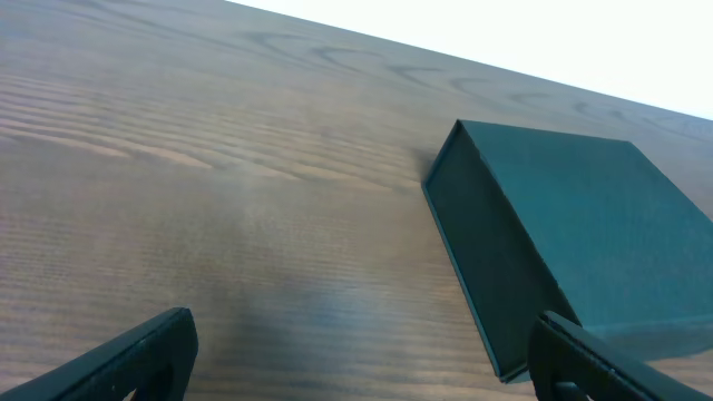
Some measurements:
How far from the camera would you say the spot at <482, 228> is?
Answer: 273 mm.
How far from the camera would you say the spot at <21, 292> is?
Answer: 200 mm.
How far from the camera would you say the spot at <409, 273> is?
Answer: 282 mm.
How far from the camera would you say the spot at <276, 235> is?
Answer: 272 mm.
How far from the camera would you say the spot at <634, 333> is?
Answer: 202 mm.
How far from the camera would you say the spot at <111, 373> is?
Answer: 65 mm.
